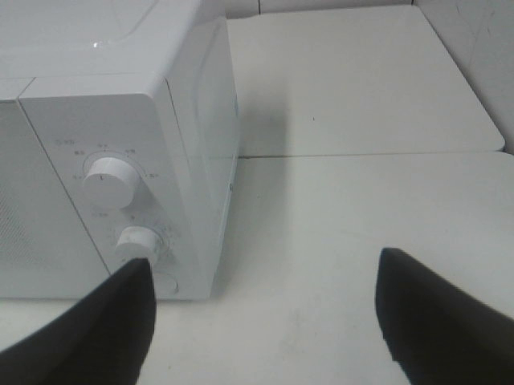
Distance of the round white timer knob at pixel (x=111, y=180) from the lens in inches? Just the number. 11.4
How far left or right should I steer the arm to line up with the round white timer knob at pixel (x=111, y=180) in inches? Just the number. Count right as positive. -4.0
